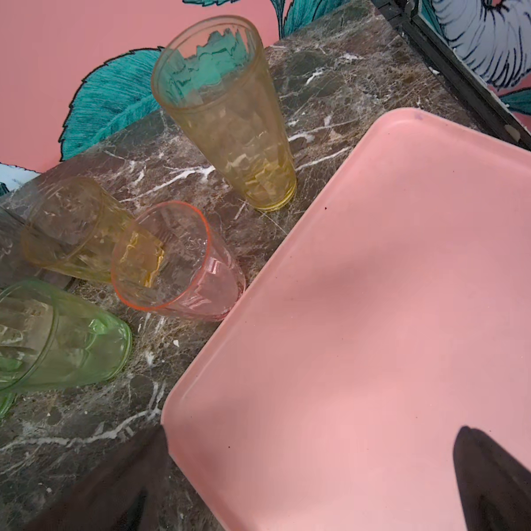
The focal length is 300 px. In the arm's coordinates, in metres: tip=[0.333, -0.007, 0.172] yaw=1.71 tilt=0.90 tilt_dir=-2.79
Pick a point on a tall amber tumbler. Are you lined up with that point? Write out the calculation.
Tall amber tumbler: pixel (226, 120)
Where the gripper would land if it went straight down: (356, 423)
Gap right in the image: about -0.064 m
Gap up in the image: about 0.186 m
Image right, in the arm's axes = (cos(yaw), sin(yaw)) = (cos(1.71), sin(1.71)) = (-0.139, 0.990)
Image up, in the arm's axes = (-sin(yaw), cos(yaw)) = (-0.990, -0.139)
Move = gap right * image right + gap up * image up = -0.064 * (-0.139, 0.990) + 0.186 * (-0.990, -0.139) = (-0.175, -0.089) m
New position = tip + move = (0.333, -0.007) + (-0.175, -0.089) = (0.158, -0.096) m
Distance to move = sqrt((-0.175)^2 + (-0.089)^2) = 0.196 m
Lined up (within 0.02 m)? 0.196 >= 0.02, so no
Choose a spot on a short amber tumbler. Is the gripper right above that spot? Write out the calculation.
Short amber tumbler: pixel (71, 230)
Where the gripper would land if it went straight down: (356, 423)
Gap right in the image: about -0.248 m
Gap up in the image: about 0.157 m
Image right, in the arm's axes = (cos(yaw), sin(yaw)) = (cos(1.71), sin(1.71)) = (-0.139, 0.990)
Image up, in the arm's axes = (-sin(yaw), cos(yaw)) = (-0.990, -0.139)
Move = gap right * image right + gap up * image up = -0.248 * (-0.139, 0.990) + 0.157 * (-0.990, -0.139) = (-0.121, -0.267) m
New position = tip + move = (0.333, -0.007) + (-0.121, -0.267) = (0.212, -0.274) m
Distance to move = sqrt((-0.121)^2 + (-0.267)^2) = 0.293 m
Lined up (within 0.02 m)? 0.293 >= 0.02, so no
